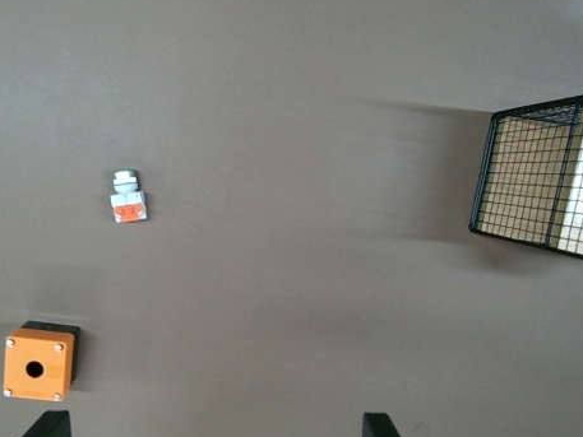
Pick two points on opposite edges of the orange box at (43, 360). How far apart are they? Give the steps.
Real size ≈ 7.9 cm
Edge pixels: (5, 357), (74, 364)
Size in pixels = sqrt((74 - 5)^2 + (364 - 357)^2) = 69 px
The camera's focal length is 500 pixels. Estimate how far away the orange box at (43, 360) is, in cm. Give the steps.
Depth = focal length * real size / size in pixels = 500 * 7.9 / 69 = 57.2 cm
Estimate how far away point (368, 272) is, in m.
0.66
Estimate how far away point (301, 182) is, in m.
0.64
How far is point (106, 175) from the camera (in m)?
0.62
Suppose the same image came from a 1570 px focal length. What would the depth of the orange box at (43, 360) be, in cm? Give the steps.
Depth = focal length * real size / size in pixels = 1570 * 7.9 / 69 = 179.8 cm
